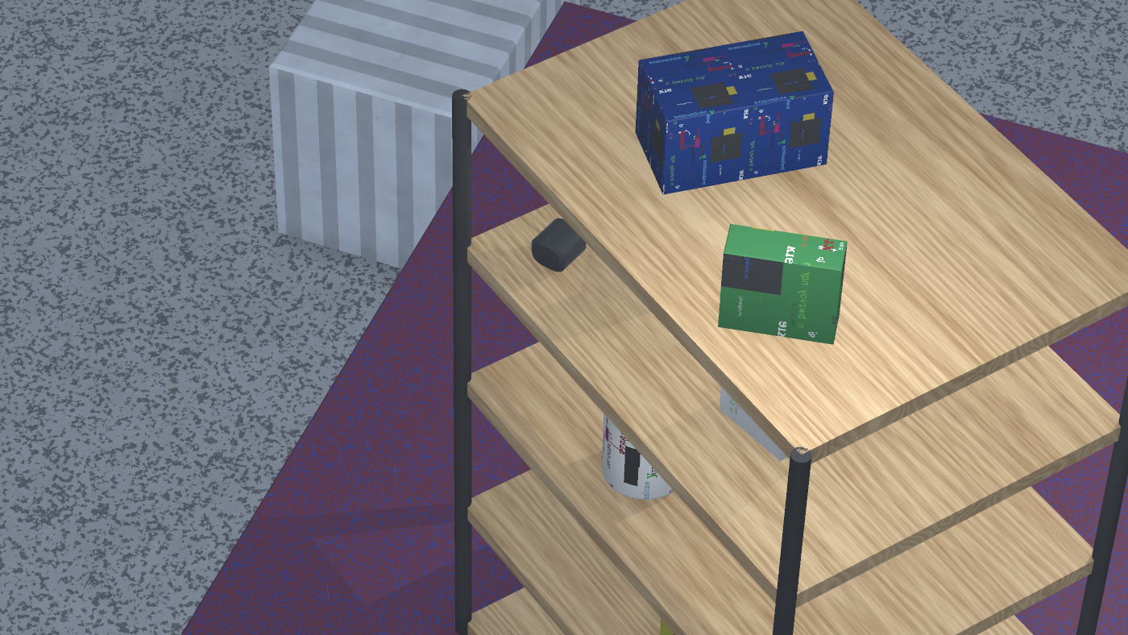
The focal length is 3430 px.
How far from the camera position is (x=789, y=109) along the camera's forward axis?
95.59 inches

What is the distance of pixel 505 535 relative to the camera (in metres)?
2.82

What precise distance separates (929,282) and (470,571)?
2.150 feet

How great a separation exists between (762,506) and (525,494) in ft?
1.45

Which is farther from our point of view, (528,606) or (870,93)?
(528,606)

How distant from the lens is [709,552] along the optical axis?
8.586ft

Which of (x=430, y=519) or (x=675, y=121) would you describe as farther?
(x=430, y=519)

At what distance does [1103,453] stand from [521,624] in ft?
1.88

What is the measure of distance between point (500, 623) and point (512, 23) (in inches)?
53.60

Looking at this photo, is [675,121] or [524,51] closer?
[675,121]

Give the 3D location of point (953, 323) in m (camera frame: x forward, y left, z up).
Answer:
(2.369, -0.269, -0.004)

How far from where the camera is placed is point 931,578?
2.60 meters

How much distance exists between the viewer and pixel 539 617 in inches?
116.47

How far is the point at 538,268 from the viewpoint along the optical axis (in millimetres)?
2613

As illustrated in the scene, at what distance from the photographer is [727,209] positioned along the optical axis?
2445 mm

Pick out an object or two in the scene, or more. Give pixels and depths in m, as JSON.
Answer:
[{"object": "box", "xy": [733, 112], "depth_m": 2.414}]

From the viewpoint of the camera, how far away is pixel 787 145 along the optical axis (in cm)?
245.3

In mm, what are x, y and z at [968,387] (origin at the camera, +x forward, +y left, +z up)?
(2535, -299, -52)
